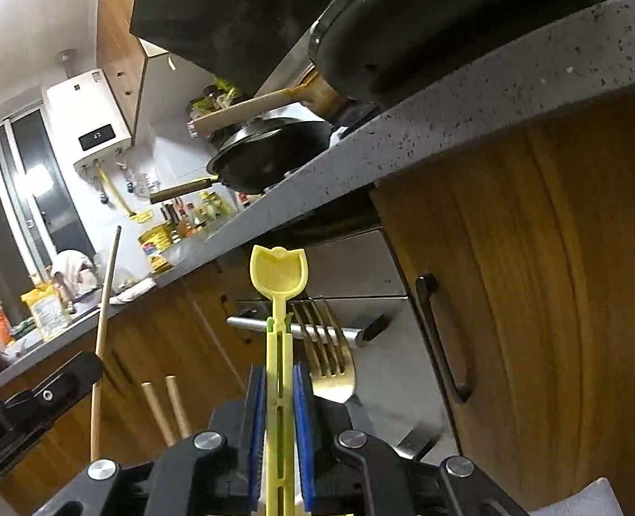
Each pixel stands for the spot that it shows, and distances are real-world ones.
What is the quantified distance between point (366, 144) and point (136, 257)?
5.197ft

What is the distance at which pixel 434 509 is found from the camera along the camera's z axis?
0.060m

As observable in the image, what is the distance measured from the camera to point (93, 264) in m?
1.400

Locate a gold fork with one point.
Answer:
(325,367)

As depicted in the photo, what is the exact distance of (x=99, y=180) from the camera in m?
1.531

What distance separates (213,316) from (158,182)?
3.001ft

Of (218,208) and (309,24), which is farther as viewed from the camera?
(218,208)

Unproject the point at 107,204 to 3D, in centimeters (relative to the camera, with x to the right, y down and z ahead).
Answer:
(-109.7, -31.3, 155.2)

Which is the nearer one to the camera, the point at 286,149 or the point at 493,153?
the point at 493,153

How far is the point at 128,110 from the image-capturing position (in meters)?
1.400

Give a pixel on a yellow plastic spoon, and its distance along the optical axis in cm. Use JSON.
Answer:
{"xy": [279, 284], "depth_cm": 14.3}

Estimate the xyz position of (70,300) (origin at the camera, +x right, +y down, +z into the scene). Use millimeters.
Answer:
(-1100, 169, 1231)

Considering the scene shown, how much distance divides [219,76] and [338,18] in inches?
44.56

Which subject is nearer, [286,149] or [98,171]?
[286,149]

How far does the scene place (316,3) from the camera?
0.751 metres

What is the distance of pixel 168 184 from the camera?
1.636 meters

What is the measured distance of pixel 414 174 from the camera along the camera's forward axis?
269 mm

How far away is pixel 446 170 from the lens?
9.62 inches

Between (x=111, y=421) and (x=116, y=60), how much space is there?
5.243 ft
